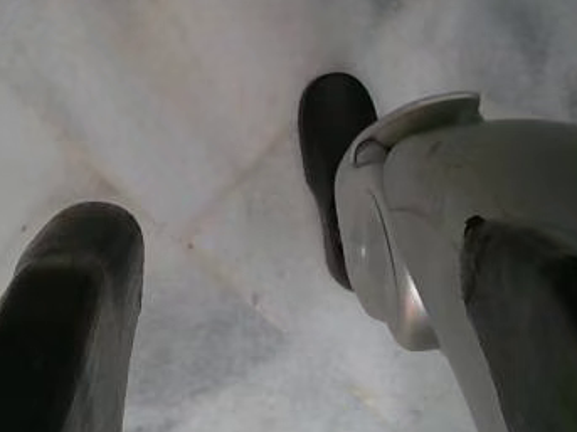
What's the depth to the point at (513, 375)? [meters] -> about 0.091 m
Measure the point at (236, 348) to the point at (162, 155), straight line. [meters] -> about 0.191 m
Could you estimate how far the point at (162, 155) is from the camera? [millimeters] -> about 605 mm
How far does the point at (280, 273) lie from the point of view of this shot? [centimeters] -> about 62.8 cm
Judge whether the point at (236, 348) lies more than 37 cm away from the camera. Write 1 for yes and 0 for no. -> 1
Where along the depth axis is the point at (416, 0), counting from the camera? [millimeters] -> about 594 mm
